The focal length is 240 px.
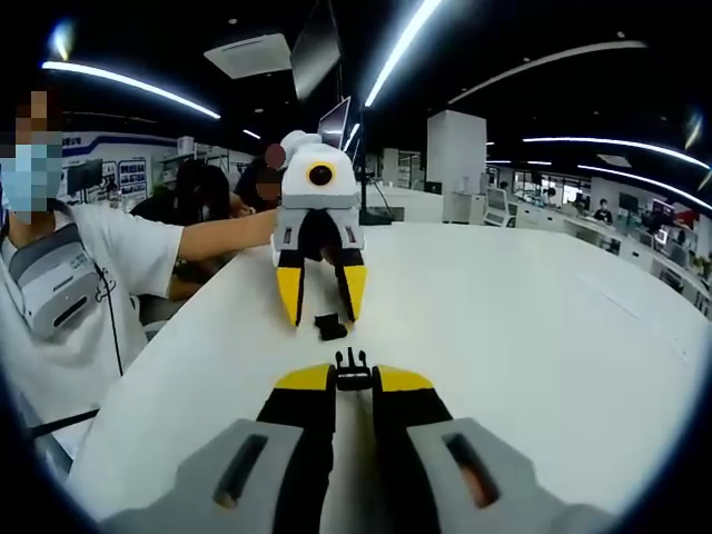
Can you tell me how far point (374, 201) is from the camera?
2.072 m

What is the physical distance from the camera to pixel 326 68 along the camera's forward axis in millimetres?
609

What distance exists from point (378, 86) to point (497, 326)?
172.10 inches

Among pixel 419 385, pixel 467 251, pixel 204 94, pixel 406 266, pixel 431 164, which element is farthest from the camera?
pixel 431 164

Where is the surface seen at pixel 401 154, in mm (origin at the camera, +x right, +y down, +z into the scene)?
(1123, -2711, 5237)

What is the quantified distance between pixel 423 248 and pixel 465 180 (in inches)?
176.18

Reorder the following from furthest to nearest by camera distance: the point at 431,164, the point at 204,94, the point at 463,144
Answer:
the point at 431,164, the point at 463,144, the point at 204,94

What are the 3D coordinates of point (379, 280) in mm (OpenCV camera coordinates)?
(30, 20, 285)

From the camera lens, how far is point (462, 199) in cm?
405.5

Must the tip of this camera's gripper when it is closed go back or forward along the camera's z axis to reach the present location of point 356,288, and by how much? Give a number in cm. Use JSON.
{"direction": "forward", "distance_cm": 6.9}

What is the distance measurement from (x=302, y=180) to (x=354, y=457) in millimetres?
228

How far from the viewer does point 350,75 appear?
3.091m

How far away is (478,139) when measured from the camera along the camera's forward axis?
4.078m

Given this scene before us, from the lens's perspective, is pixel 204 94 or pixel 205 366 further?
pixel 204 94

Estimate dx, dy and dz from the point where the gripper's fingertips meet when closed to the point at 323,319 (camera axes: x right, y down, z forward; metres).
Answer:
(-0.038, -0.010, 0.060)

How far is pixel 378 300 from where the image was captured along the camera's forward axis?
239 mm

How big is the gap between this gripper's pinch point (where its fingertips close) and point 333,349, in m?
0.050

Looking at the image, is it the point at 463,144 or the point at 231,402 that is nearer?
the point at 231,402

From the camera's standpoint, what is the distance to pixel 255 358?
0.152 metres

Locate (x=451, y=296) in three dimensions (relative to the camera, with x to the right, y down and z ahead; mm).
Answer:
(106, 35, 244)

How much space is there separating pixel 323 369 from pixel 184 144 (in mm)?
5677

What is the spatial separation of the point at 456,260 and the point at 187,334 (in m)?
0.373

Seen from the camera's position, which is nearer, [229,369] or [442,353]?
[229,369]

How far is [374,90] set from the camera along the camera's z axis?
11.293 ft

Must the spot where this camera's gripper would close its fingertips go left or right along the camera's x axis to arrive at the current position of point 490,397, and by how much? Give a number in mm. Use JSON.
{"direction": "right", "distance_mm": 75}

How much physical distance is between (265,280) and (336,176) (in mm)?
155

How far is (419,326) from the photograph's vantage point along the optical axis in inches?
7.67
